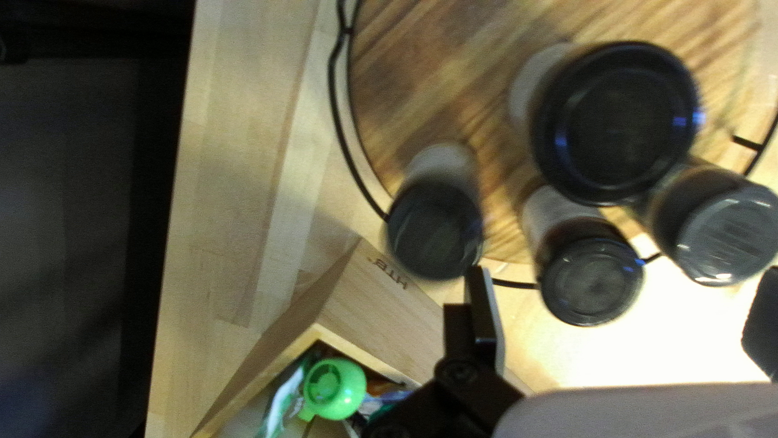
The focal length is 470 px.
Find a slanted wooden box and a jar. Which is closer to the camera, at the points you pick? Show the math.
Slanted wooden box: pixel (365, 315), depth ≈ 27.8 cm
Jar: pixel (588, 264), depth ≈ 19.6 cm
Comparison: 19.6 < 27.8
Closer: jar
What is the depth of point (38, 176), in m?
0.414
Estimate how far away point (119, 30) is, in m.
0.450
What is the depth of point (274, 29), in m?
0.292
